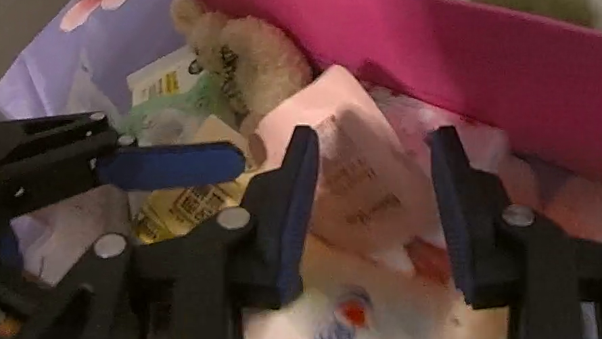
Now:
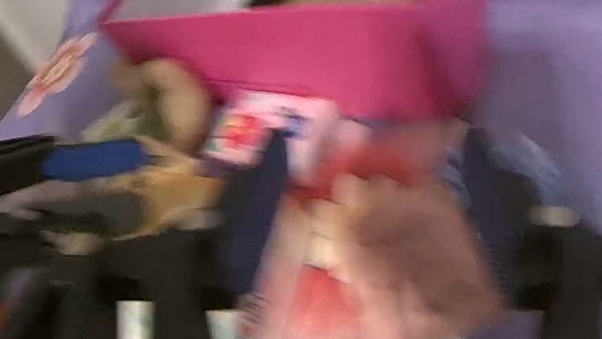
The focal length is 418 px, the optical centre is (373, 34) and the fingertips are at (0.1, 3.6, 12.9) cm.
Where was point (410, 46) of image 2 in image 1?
out of view
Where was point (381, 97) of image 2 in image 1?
[574, 142]
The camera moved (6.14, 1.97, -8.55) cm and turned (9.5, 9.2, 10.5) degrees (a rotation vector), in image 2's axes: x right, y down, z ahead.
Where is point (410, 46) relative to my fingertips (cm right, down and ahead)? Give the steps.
Match in image 1: out of view, so can't triangulate
Depth ≈ 18.9 cm
Right of the camera = (x − centre x) × depth / focal length = (410 − 373) × 18.9 / 418 = 1.7 cm
Down from the camera = (y − centre y) × depth / focal length = (46 − 34) × 18.9 / 418 = 0.5 cm
Offset = (right, down, depth) − fingertips = (1.7, 0.5, 18.9) − (0.1, 3.6, 12.9) = (1.6, -3.1, 6.0) cm
If I closed now, would that point be between the fingertips? no
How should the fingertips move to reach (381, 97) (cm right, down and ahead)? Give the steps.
Match in image 1: (574, 142)
Lens distortion: too large to triangulate
Depth ≈ 23.3 cm
Right of the camera = (x − centre x) × depth / focal length = (381 − 373) × 23.3 / 418 = 0.4 cm
Down from the camera = (y − centre y) × depth / focal length = (97 − 34) × 23.3 / 418 = 3.5 cm
Offset = (right, down, depth) − fingertips = (0.4, 3.5, 23.3) − (0.1, 3.6, 12.9) = (0.3, -0.1, 10.4) cm
If I closed now, would that point be between the fingertips? no
